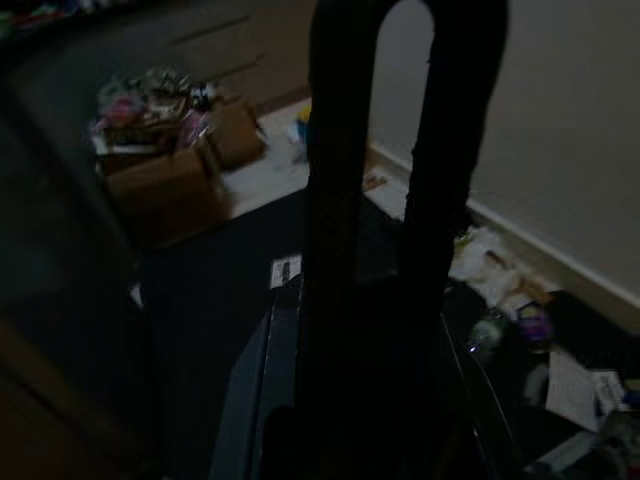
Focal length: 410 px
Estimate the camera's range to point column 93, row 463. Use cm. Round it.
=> Approximately 85 centimetres.
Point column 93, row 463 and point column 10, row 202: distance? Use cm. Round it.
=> Approximately 57 centimetres.
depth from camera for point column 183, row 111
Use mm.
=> Approximately 1699 millimetres.
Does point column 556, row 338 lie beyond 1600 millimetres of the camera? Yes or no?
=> No.
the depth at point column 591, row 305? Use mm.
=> Approximately 1006 millimetres.
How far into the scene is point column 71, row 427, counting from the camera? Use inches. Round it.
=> Approximately 31 inches.
